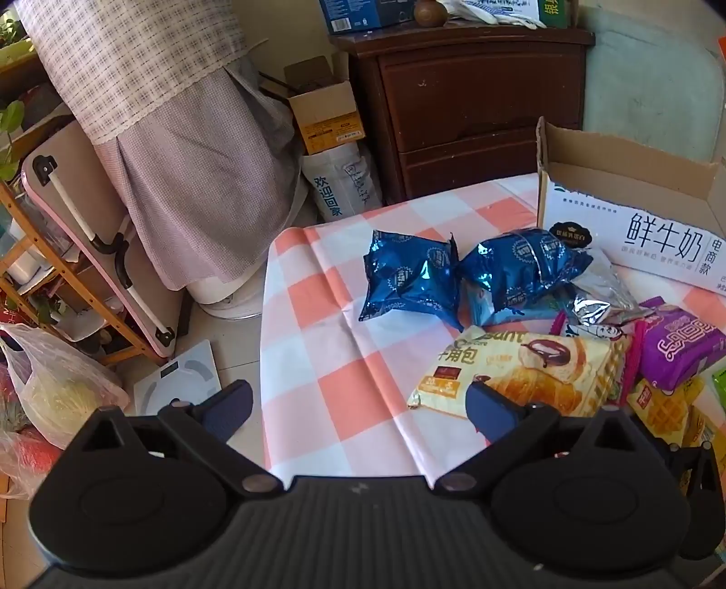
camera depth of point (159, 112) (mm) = 410
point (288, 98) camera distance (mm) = 568
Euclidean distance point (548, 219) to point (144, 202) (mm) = 633
